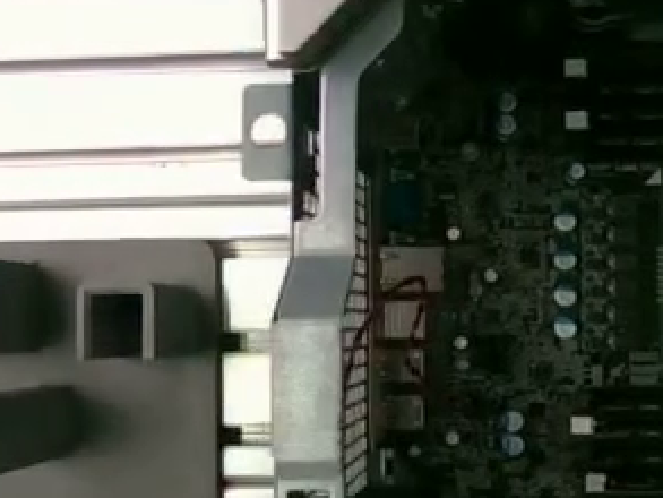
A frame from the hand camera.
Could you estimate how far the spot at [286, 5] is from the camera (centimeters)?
About 22 cm.

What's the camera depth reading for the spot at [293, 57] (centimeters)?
It's roughly 22 cm from the lens.

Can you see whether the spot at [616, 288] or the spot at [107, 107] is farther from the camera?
the spot at [107, 107]

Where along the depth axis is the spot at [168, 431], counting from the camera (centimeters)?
It's roughly 39 cm from the lens.

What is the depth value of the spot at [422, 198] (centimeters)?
That's 36 cm.

